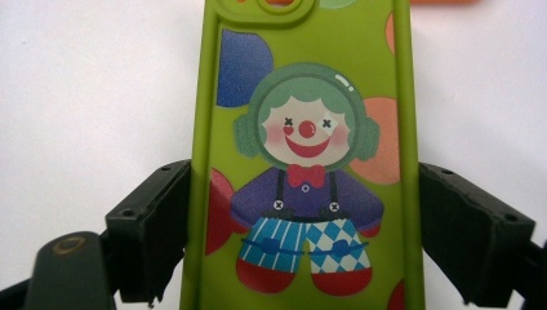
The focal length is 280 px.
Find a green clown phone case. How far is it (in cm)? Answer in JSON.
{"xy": [310, 168], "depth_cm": 8.1}
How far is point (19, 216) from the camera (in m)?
0.13
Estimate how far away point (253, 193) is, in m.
0.08
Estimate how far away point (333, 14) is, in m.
0.09
